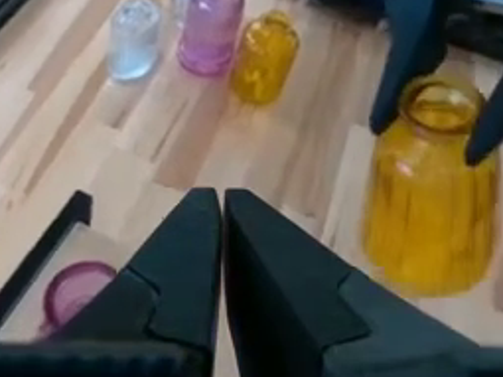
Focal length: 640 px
Query: Estimate the actual length of the amber vase at (432, 196). Give it in millimetres. No need to be exact.
Result: 93
Query: Grasp planning: width of the yellow vase at (271, 40), in millimetres? No need to be exact.
Result: 59
Query: Okay, and how long is the yellow vase at (271, 40), in millimetres? No need to be exact.
Result: 106
Query: Tell me the width of the amber vase at (432, 196) in the real world. Give it in millimetres. No need to be exact.
Result: 49
